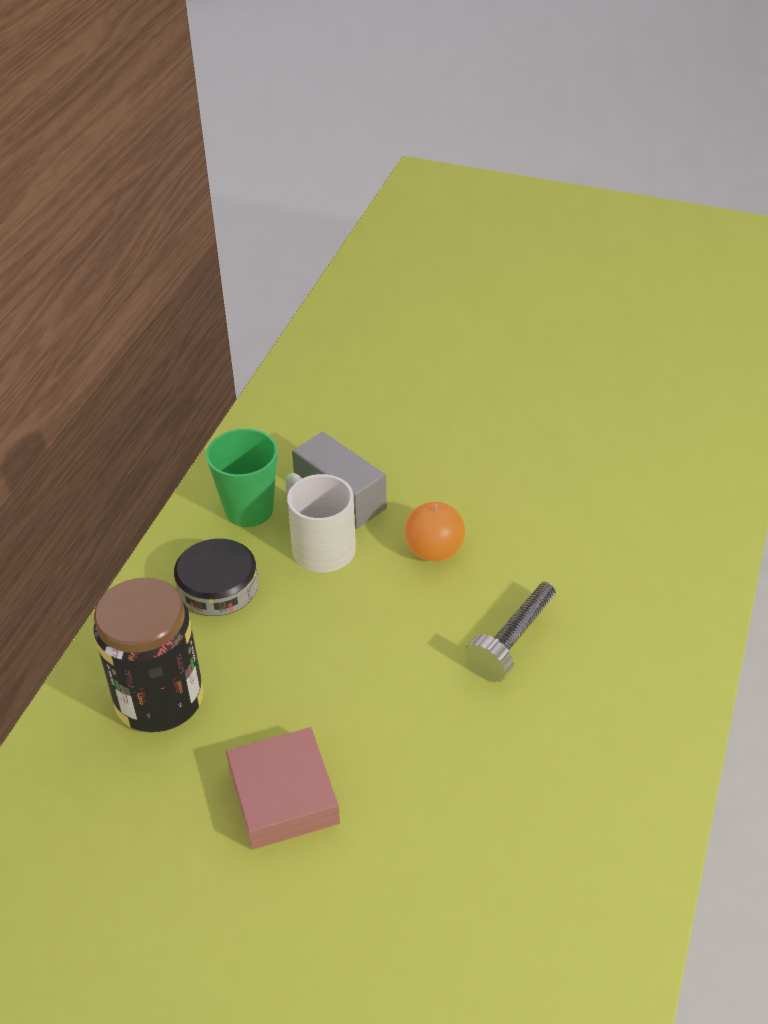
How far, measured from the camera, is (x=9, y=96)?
153.6 cm

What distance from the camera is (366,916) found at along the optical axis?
1.04 meters

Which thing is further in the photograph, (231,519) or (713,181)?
(713,181)

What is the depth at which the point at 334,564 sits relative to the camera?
1312 millimetres

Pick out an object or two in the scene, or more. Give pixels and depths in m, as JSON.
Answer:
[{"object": "can", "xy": [216, 577], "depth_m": 1.266}, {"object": "mug", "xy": [321, 535], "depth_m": 1.277}]

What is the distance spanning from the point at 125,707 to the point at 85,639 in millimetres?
135

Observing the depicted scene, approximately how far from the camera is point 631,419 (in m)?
1.49

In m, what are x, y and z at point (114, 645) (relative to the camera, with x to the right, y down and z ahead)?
(-0.237, 0.117, 1.087)

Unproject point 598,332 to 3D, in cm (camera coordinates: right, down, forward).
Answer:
(27.9, -23.3, 160.9)

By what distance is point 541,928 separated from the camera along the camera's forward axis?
1.03m

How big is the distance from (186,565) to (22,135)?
666 millimetres

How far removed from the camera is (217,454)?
53.01 inches

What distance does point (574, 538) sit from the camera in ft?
4.42

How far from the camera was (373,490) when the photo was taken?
4.408 ft

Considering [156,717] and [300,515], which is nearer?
[156,717]

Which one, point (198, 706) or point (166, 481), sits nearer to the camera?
point (198, 706)

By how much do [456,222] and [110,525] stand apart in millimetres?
762

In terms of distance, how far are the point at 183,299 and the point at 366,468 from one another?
2.962ft
